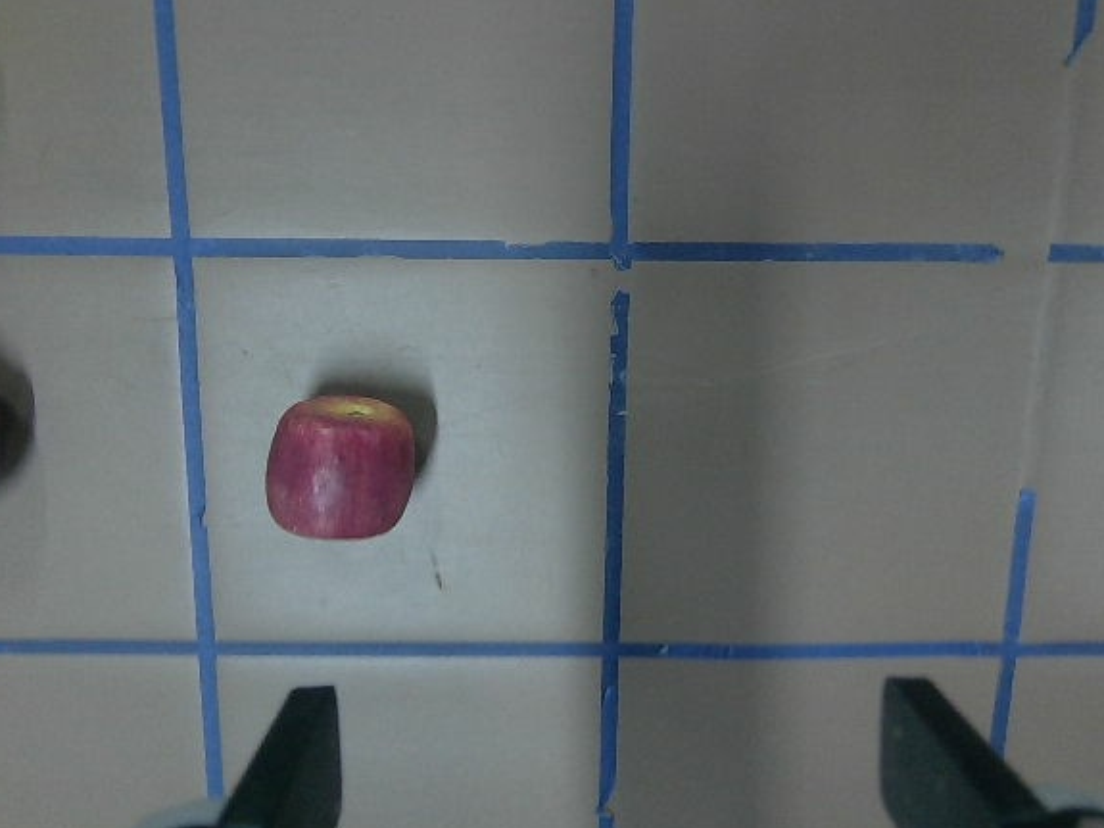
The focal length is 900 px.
[request] Within the frame, could more equal-width items be lined up side by side to the left of the red apple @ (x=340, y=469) than to its right?
[reply] no
[request] A puck slides from the red apple horizontally toward the right border of the image. Will it go over the image's central vertical line?
[reply] yes
